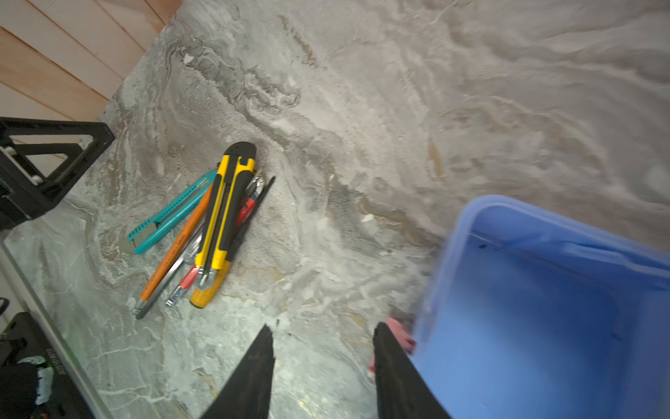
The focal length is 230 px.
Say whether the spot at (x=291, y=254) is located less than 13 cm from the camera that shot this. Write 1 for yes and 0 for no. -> 0
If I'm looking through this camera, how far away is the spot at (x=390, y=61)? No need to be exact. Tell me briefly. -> 30 cm, roughly.
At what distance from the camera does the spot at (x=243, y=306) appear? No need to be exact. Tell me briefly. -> 26 cm.
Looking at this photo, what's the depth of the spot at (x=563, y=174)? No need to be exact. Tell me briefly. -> Looks like 22 cm.
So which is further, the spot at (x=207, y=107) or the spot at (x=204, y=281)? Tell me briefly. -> The spot at (x=207, y=107) is further.
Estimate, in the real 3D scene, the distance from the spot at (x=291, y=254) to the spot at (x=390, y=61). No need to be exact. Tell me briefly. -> Approximately 26 cm.
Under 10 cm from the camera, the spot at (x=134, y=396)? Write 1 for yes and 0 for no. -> 0
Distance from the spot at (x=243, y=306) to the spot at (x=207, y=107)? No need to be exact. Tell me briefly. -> ~27 cm
